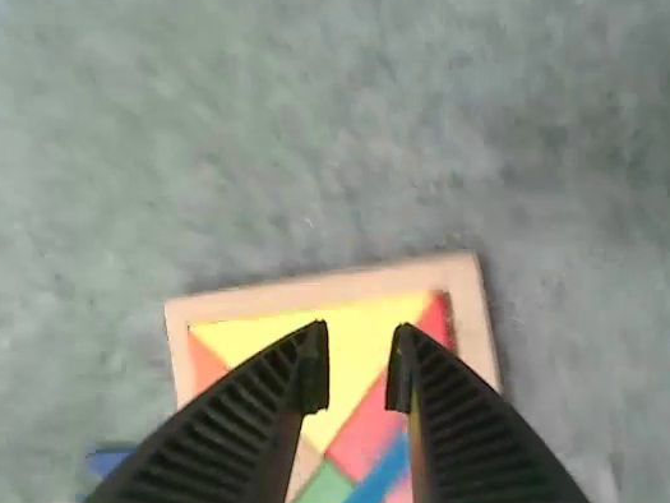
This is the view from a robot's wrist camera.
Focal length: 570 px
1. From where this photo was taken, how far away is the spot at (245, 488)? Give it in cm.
8.5
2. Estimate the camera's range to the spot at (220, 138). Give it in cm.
23.4
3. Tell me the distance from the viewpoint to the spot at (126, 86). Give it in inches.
9.9
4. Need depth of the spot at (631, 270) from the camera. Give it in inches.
6.9
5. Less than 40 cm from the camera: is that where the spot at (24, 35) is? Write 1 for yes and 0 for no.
1
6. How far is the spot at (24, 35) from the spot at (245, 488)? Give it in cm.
26.3
